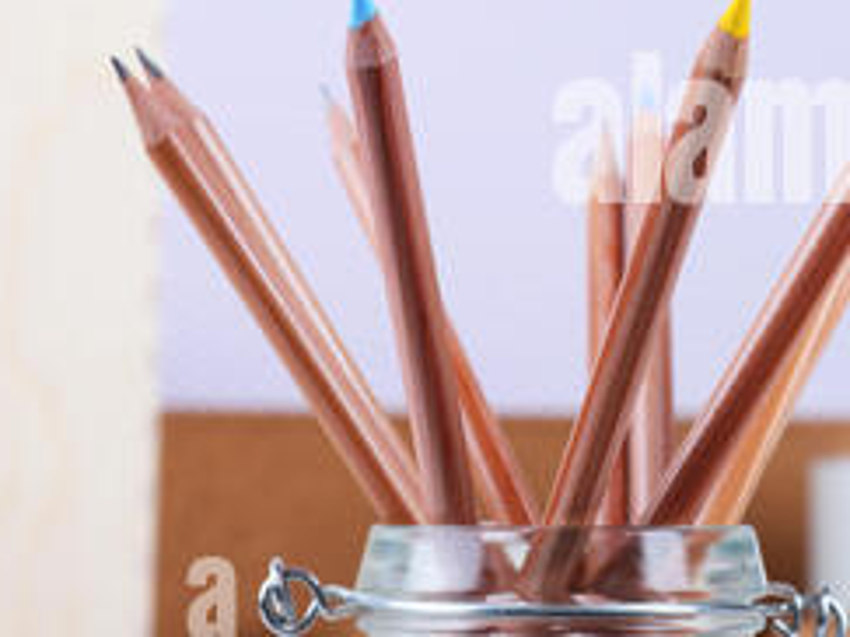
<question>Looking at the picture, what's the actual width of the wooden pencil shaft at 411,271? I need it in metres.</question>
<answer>0.008</answer>
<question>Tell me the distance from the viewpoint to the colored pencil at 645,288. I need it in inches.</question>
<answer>18.3</answer>
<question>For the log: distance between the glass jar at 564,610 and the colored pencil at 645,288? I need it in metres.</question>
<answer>0.052</answer>
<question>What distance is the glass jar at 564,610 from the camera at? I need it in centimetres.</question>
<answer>46.3</answer>
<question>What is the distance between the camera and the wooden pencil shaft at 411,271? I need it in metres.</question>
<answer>0.465</answer>
